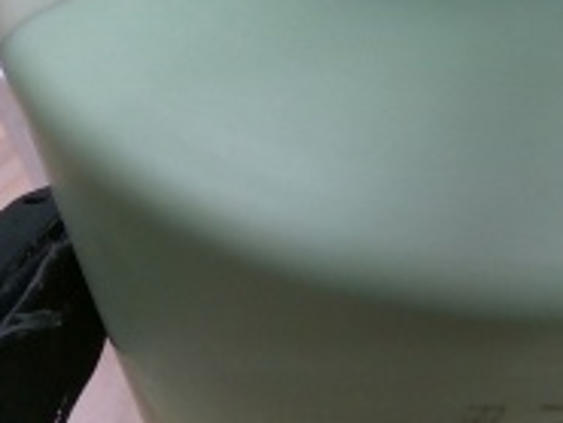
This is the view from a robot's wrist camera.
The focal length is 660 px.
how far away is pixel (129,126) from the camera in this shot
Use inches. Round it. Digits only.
2
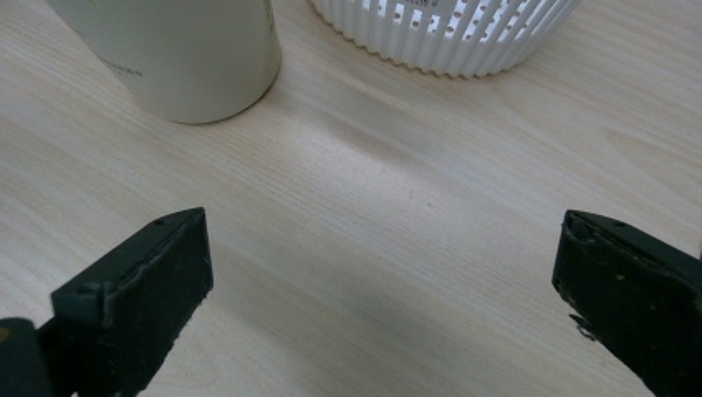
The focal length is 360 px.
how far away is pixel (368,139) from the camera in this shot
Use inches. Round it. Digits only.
7
